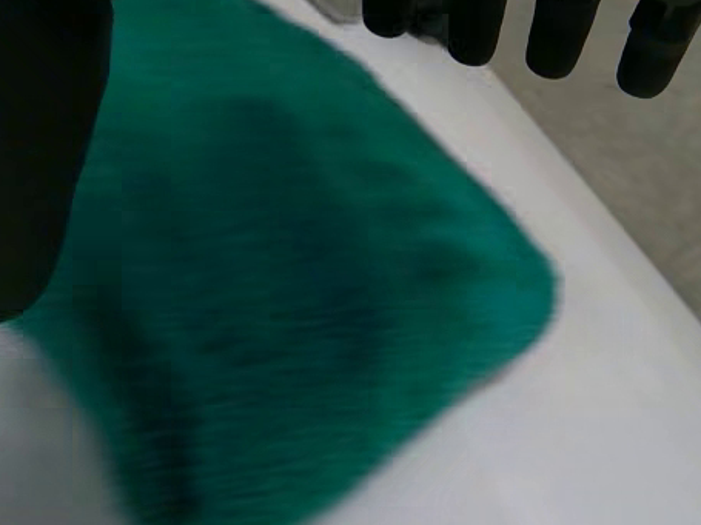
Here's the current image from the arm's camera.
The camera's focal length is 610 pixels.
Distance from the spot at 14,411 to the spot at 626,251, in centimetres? The distance is about 62.2 cm.
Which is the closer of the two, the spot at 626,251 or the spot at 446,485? The spot at 446,485, by the look of it.
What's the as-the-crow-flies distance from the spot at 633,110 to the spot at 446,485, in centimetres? Estimated: 65.1 cm.
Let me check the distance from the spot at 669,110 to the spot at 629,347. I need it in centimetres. Around 39.9 cm.
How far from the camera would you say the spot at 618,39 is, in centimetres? It's about 73.6 cm away.
